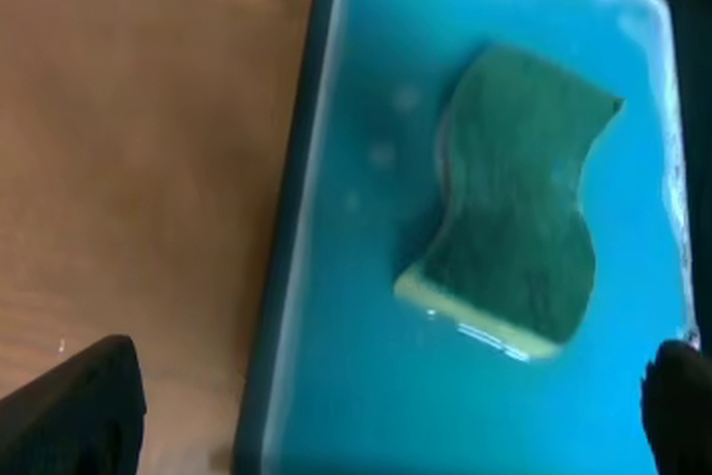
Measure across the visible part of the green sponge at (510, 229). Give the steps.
Actual size ≈ 11.9 cm
Endpoints: (480, 330), (560, 66)
Apparent size = √((560 - 480)² + (330 - 66)²) = 276 px
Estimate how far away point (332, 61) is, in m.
0.306
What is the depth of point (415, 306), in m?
0.269
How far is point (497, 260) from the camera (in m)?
0.255
